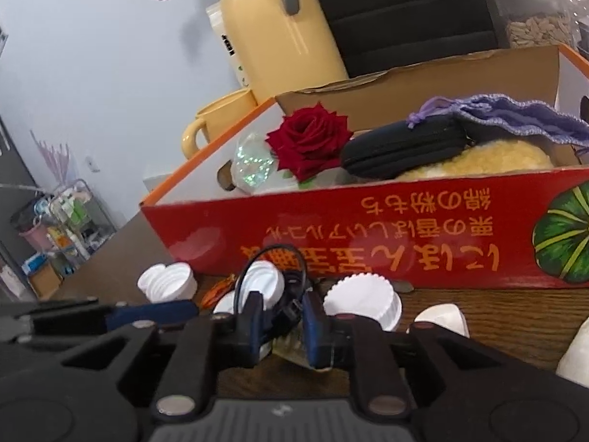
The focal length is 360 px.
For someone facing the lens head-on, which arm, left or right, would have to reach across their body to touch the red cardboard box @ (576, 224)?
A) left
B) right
B)
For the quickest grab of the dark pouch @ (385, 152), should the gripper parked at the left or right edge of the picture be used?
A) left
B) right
B)
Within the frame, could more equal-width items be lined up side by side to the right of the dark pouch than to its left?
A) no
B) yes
A)
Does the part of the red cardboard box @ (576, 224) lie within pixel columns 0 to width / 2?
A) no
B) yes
A)
